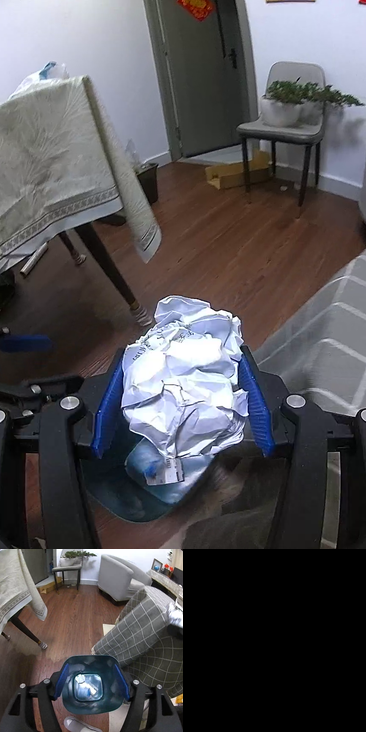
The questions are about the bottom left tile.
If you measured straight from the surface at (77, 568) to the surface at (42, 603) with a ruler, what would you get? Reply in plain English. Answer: Straight line: 89.5 cm.
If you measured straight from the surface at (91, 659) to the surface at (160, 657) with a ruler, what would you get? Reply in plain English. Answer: Straight line: 26.8 cm.
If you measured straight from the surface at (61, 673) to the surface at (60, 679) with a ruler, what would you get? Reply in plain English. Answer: Straight line: 1.0 cm.
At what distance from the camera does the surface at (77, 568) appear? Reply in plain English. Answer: Roughly 82.5 cm from the viewpoint.
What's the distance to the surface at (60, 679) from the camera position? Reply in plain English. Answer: The camera is 8.2 cm from the surface at (60, 679).
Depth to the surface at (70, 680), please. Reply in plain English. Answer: Approximately 47.2 cm.
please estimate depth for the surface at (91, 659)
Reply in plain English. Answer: That's 36.5 cm.
